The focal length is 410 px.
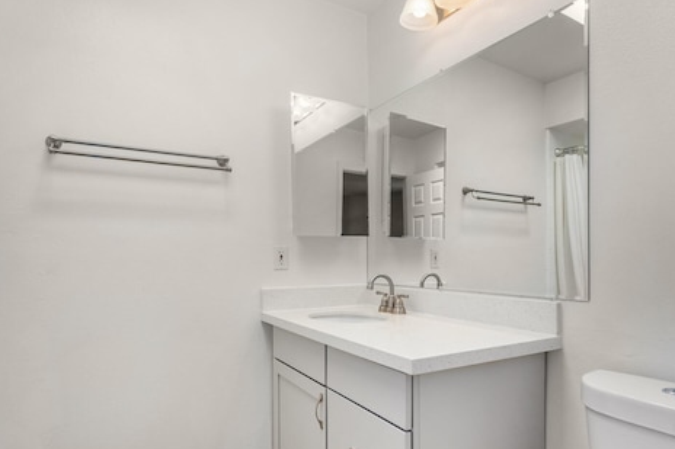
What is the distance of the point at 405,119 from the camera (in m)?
1.92

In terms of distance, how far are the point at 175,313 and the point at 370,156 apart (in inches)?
46.2

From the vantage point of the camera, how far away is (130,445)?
1536 mm

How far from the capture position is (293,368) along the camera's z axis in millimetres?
1596

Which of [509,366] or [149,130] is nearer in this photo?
[509,366]

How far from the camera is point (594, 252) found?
113 centimetres

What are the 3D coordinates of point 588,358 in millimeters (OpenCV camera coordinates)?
(713, 381, 1108)

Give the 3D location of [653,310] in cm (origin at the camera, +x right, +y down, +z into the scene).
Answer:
(80, 22, 99)

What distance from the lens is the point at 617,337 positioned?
1.05 meters

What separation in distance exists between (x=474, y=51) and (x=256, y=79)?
3.10 feet

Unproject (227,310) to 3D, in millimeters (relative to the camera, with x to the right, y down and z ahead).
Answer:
(-466, 373, 1758)

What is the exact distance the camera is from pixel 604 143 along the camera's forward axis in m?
1.13

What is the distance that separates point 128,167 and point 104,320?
58 cm

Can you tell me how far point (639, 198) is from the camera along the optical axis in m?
1.04

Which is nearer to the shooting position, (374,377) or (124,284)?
(374,377)

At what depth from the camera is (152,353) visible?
5.27 feet

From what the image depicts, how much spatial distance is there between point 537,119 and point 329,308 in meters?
1.19

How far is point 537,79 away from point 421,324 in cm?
91

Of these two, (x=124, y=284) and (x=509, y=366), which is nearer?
(x=509, y=366)

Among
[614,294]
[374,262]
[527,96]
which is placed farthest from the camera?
[374,262]

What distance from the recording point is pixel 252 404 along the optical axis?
1.77m

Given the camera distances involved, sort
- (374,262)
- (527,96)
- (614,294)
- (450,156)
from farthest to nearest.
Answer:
(374,262) → (450,156) → (527,96) → (614,294)

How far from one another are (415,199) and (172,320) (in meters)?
1.14
